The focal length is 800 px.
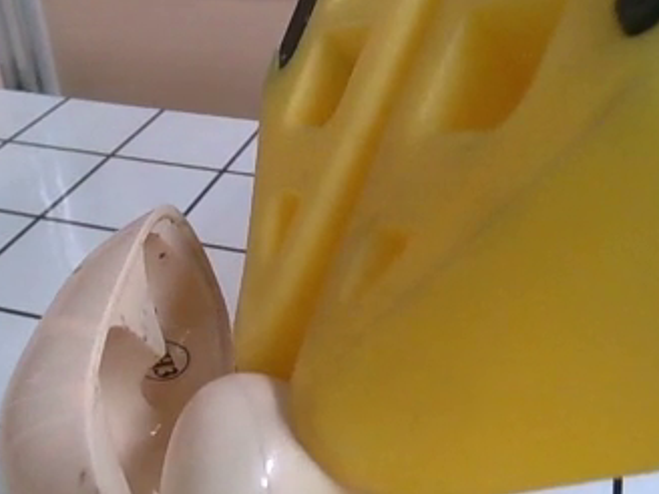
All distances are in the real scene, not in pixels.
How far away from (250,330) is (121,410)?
1.3 cm

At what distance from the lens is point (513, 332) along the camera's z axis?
0.049m

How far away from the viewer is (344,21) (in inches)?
2.96

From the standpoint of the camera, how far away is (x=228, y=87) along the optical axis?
76.4 centimetres

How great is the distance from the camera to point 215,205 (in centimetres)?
58.2

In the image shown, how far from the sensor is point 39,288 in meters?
0.500

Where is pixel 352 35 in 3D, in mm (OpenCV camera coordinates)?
(2, -19, 74)

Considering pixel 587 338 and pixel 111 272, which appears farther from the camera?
pixel 111 272

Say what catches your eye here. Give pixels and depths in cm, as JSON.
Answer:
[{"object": "charging case", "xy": [119, 412], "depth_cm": 6.6}]

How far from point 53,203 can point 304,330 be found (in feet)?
1.845

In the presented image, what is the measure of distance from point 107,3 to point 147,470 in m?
0.765

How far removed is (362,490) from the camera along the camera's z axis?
60mm

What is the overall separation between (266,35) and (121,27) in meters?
0.150

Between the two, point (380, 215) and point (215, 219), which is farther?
point (215, 219)

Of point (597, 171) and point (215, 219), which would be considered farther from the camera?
point (215, 219)

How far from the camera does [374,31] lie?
0.067 metres

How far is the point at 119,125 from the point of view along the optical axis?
698mm

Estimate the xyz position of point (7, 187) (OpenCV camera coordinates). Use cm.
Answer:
(-24.7, -4.5, 60.8)
